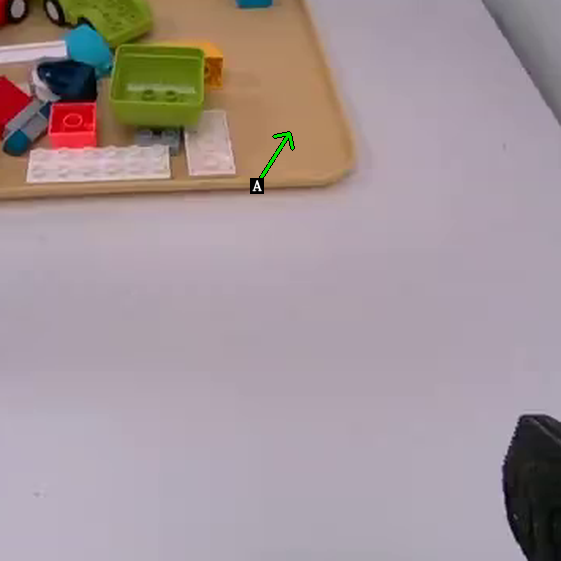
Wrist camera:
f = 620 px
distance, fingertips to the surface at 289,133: 39 cm.
